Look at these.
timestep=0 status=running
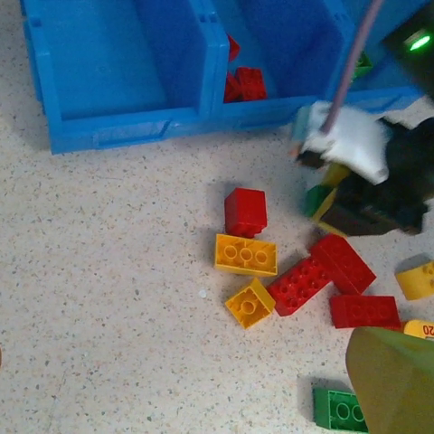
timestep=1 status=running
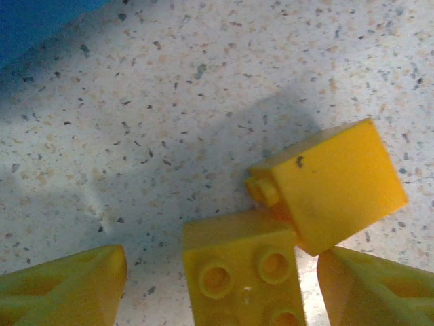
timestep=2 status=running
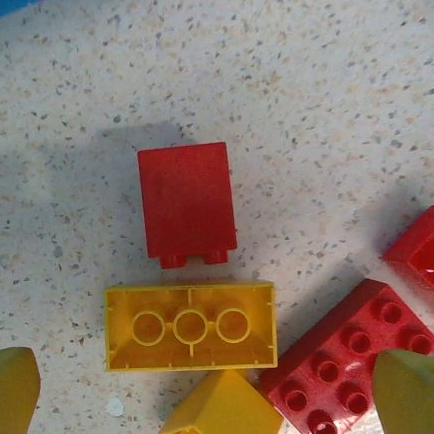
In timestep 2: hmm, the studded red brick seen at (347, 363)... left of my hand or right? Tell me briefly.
Confirmed: right.

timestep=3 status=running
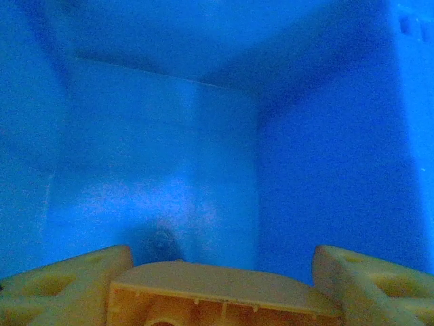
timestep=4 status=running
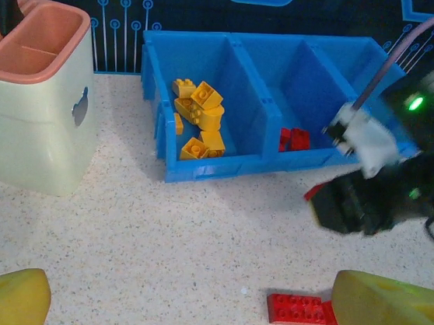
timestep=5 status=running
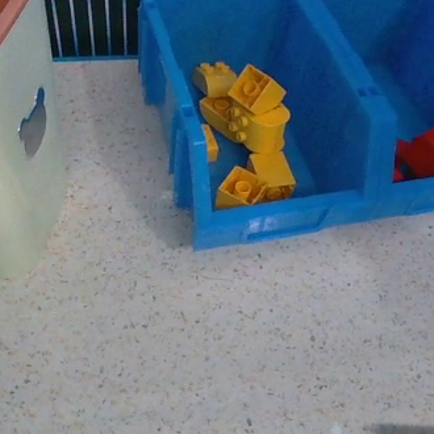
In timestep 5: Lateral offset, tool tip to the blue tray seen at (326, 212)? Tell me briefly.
It's 10 cm to the right.

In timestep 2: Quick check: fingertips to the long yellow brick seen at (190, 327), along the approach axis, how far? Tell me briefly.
Approximately 5 cm.

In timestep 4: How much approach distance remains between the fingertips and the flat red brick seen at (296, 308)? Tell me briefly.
Roughly 18 cm ahead of the tips.

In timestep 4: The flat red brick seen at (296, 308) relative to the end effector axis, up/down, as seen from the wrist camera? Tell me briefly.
Approximately 24 cm down.

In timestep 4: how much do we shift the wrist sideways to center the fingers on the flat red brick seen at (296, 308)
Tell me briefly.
Best guess: 13 cm to the right.

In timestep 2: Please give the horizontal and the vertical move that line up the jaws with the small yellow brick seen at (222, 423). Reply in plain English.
1 cm to the right and 6 cm down in the gripper frame.

